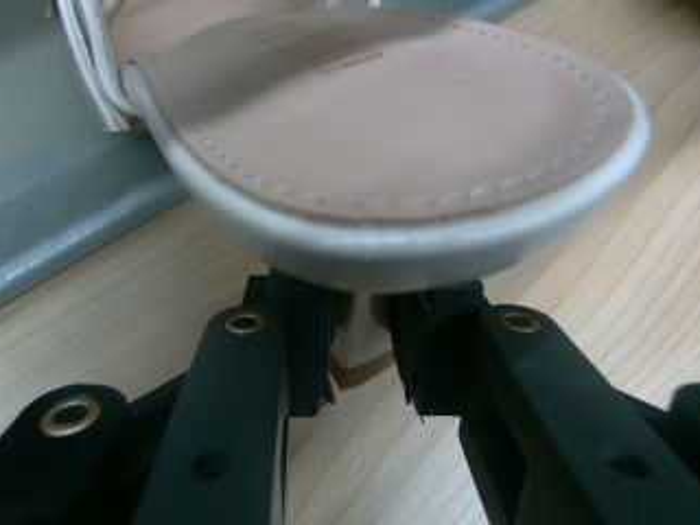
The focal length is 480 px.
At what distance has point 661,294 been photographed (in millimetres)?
160

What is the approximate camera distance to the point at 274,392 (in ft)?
0.206

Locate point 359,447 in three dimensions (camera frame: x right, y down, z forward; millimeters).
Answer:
(2, 50, 128)

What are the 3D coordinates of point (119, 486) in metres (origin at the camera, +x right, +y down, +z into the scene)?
(-0.029, 0.029, 0.059)

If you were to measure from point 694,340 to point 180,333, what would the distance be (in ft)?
0.518

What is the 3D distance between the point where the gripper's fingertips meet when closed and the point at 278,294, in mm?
28

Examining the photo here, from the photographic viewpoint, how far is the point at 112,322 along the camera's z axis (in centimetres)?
13.1

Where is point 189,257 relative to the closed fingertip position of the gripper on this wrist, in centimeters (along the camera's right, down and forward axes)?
(-4.7, 0.3, 3.4)

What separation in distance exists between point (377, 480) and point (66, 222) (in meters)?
0.116

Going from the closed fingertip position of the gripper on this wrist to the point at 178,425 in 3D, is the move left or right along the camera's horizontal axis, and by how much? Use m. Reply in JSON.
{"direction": "left", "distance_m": 0.019}

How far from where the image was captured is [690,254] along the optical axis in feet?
0.548

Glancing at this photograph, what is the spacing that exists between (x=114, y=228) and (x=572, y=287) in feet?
0.470

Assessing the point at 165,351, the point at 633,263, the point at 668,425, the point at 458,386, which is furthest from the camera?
the point at 633,263

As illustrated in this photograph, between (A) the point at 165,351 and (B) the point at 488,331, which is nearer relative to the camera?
(B) the point at 488,331

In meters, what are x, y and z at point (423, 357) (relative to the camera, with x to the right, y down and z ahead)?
(0.013, 0.017, 0.086)

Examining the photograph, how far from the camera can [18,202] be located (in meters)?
0.139

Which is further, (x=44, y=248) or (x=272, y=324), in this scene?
(x=44, y=248)

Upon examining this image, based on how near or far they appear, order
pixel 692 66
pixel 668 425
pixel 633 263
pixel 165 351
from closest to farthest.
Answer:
1. pixel 668 425
2. pixel 165 351
3. pixel 633 263
4. pixel 692 66

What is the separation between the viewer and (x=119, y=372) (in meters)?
0.126

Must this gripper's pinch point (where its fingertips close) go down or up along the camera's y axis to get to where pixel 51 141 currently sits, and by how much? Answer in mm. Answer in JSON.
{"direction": "up", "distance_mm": 35}

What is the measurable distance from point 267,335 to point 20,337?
0.095 metres

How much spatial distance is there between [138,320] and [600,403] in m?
0.116

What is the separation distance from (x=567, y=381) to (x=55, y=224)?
0.141 meters

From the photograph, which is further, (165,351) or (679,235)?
(679,235)

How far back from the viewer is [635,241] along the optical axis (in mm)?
166

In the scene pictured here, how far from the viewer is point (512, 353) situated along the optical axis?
71mm

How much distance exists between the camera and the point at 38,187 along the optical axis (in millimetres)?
142
